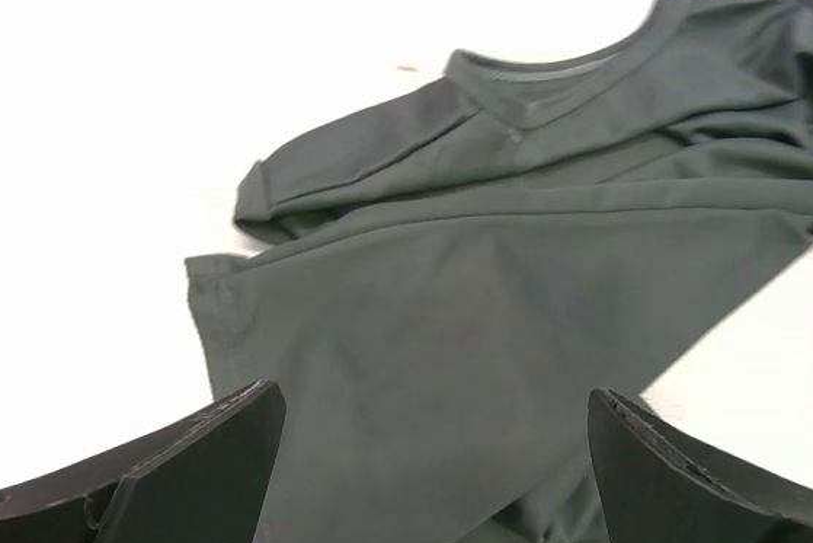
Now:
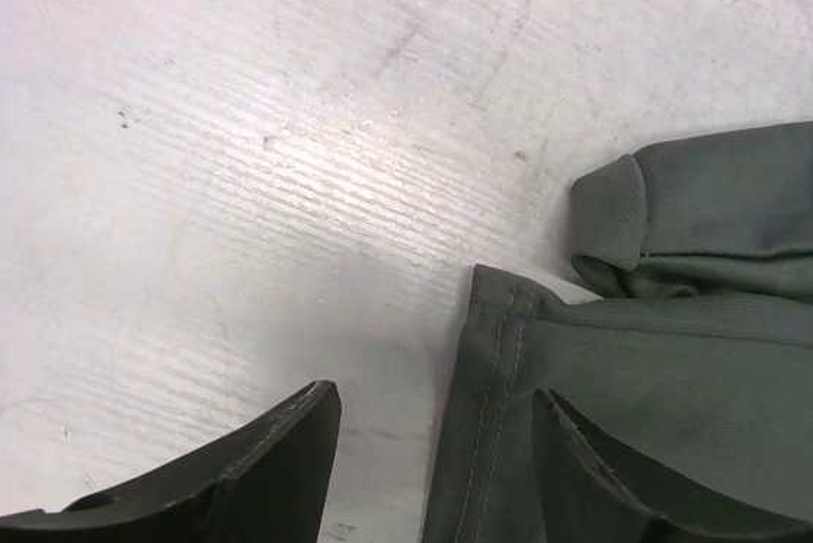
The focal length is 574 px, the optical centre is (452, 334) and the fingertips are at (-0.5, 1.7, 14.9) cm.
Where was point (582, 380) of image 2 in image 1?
[275, 296]
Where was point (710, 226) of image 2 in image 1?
[309, 177]
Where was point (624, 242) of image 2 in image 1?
[256, 203]
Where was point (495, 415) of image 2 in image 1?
[233, 345]
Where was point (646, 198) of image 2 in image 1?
[263, 177]
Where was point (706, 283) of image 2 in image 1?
[333, 211]
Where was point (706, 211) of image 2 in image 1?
[305, 170]
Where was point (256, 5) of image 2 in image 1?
out of view
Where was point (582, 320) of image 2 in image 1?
[260, 262]
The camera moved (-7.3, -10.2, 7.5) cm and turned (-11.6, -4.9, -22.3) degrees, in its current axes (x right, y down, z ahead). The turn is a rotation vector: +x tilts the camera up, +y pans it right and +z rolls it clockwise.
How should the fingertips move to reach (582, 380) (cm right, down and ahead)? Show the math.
Same point in image 1: (275, 296)
Lens distortion: small
Without the rotation = (275, 296) rotated by (11.6, 4.9, 22.3) degrees = (371, 123)
Parallax in y = 123 - 380 = -257 px
Pixels from centre = 123 - 334 = -211 px
Depth = (focal length * move down - pixels from centre * move ahead) / parallax = (574 * (-10.2) - (-211) * 7.5) / (-257) = (-5854.8 - (-1582.5)) / (-257) = -4272.3 / (-257) = 16.6 cm
Right of the camera = (x - centre x) * depth / focal length = (582 - 452) * 16.6 / 574 = 3.8 cm
Down from the camera = (y - centre y) * depth / focal length = (380 - 334) * 16.6 / 574 = 1.3 cm
From the fingertips = (right, down, depth) - fingertips = (3.8, 1.3, 16.6) - (-0.5, 1.7, 14.9) = (4.3, -0.4, 1.7) cm
Between the fingers? maybe
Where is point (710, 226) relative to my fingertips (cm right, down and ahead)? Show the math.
Same point in image 1: (309, 177)
Lens distortion: small
Without the rotation = (309, 177) rotated by (11.6, 4.9, 22.3) degrees = (447, 11)
Parallax in x = 447 - 710 = -263 px
Pixels from centre = 447 - 452 = -5 px
Depth = (focal length * move right - pixels from centre * move ahead) / parallax = (574 * (-7.3) - (-5) * 7.5) / (-263) = (-4190.2 - (-37.5)) / (-263) = -4152.7 / (-263) = 15.8 cm
Right of the camera = (x - centre x) * depth / focal length = (710 - 452) * 15.8 / 574 = 7.1 cm
Down from the camera = (y - centre y) * depth / focal length = (226 - 334) * 15.8 / 574 = -3.0 cm
From the fingertips = (right, down, depth) - fingertips = (7.1, -3.0, 15.8) - (-0.5, 1.7, 14.9) = (7.6, -4.7, 0.9) cm
Between the fingers? no
